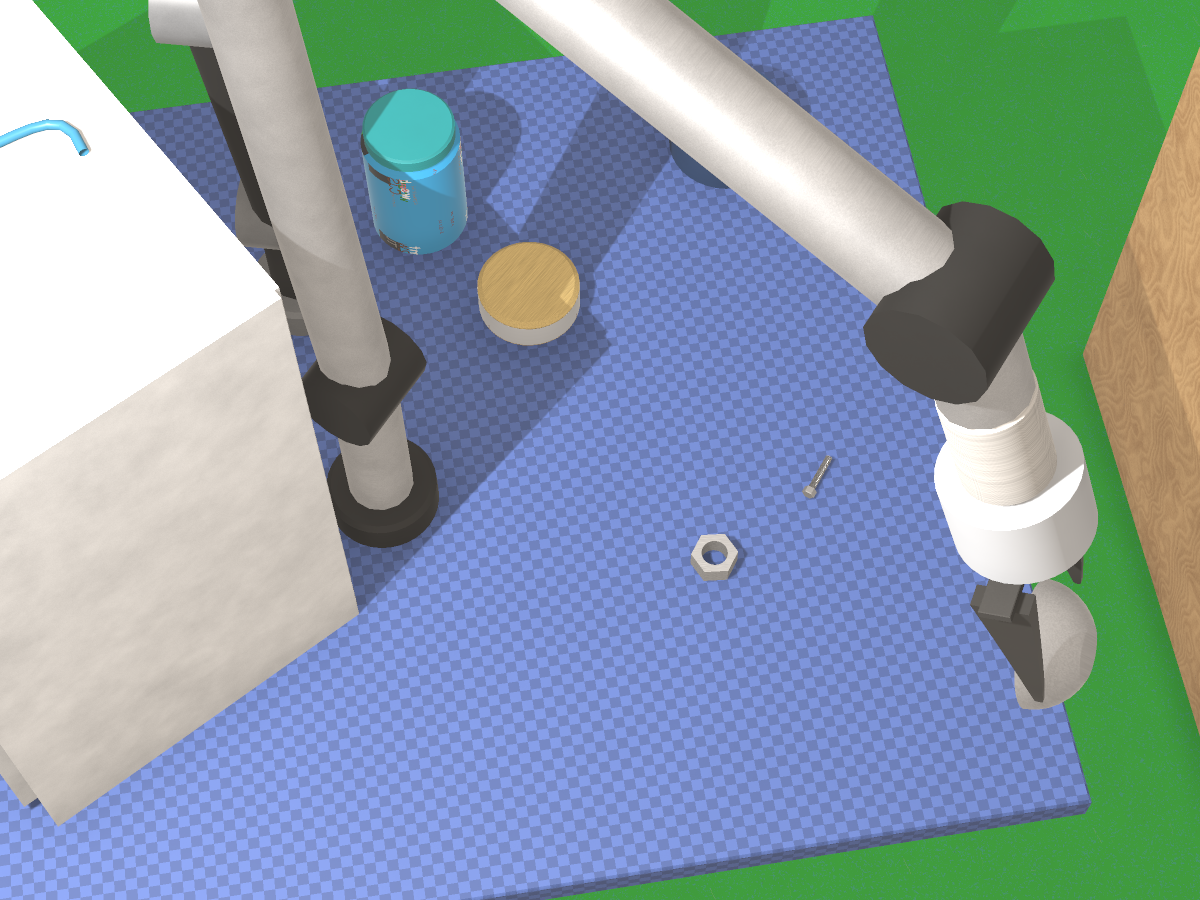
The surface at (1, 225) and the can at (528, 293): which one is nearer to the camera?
the surface at (1, 225)
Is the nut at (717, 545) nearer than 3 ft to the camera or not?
no
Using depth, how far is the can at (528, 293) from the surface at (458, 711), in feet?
around 1.2 ft
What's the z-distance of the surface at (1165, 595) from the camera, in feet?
around 8.1 ft
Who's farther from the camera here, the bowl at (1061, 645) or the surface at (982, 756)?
the surface at (982, 756)
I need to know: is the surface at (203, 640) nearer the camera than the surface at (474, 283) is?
yes
